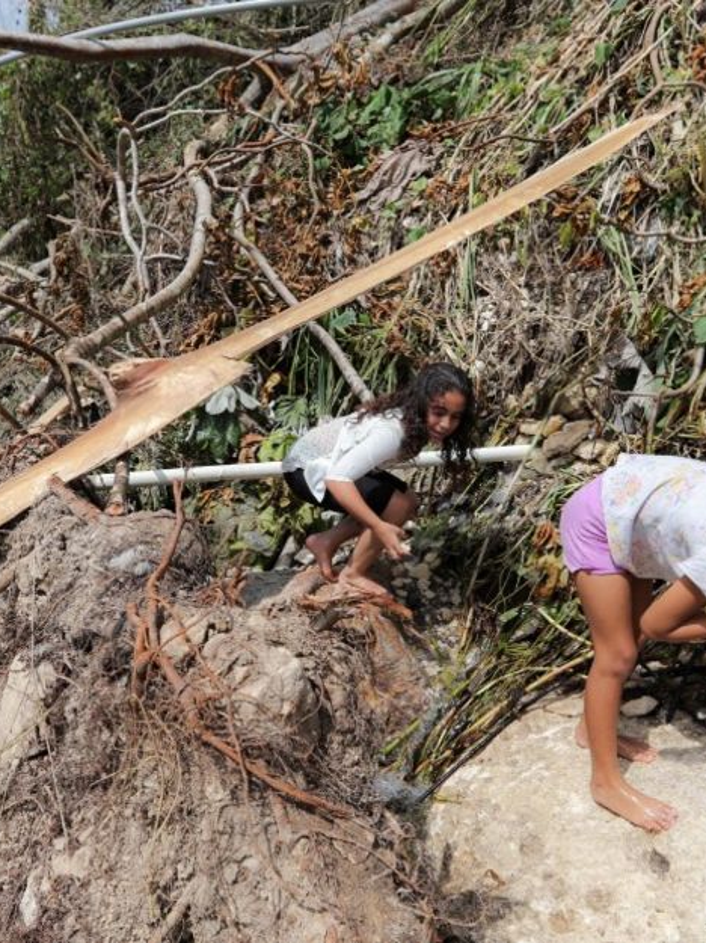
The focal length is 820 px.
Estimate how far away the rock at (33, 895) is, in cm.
216.2
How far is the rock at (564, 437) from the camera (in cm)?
326.0
